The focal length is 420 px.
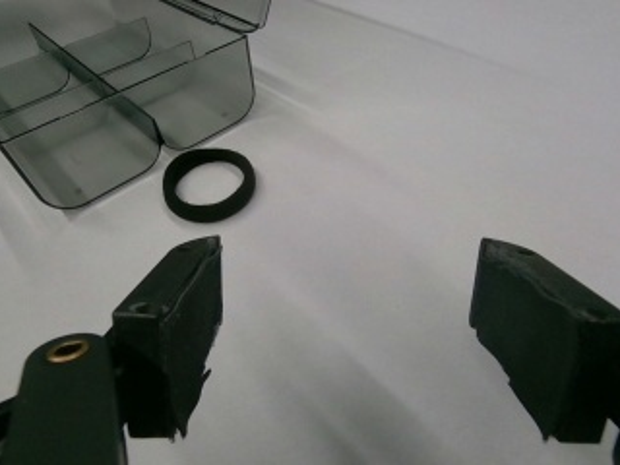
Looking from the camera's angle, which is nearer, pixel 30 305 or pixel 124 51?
pixel 30 305

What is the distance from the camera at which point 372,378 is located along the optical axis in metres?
0.137

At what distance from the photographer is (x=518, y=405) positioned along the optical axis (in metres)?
0.128

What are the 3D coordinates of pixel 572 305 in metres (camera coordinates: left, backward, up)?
(-0.042, -0.068, -0.012)

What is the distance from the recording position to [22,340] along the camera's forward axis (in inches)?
6.04

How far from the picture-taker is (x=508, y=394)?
0.131m

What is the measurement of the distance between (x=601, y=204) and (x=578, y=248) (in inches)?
1.23

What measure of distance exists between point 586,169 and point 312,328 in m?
0.150

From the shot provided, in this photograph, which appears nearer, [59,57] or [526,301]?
[526,301]

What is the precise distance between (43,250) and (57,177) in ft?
0.108

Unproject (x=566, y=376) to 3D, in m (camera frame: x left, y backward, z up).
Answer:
(-0.041, -0.067, -0.023)

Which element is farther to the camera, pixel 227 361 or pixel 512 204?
pixel 512 204

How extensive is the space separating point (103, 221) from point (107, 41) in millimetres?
195

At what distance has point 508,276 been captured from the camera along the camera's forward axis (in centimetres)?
8.3

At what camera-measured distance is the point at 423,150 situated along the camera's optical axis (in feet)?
0.698

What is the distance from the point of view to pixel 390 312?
0.152 meters

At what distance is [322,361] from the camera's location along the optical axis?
0.142 m
